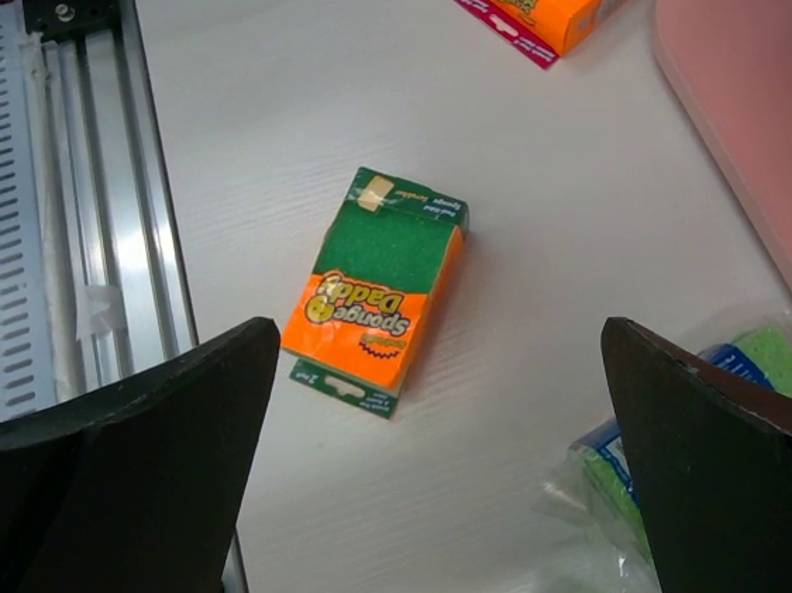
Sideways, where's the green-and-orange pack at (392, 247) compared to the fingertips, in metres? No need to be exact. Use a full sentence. The arm's lateral step to align the jaws with the green-and-orange pack at (392, 247) is 0.03 m to the left.
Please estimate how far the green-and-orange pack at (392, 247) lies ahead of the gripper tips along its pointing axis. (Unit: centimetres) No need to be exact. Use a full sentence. Measured along the approach axis, the fingertips are short of the green-and-orange pack at (392, 247) by 13 cm.
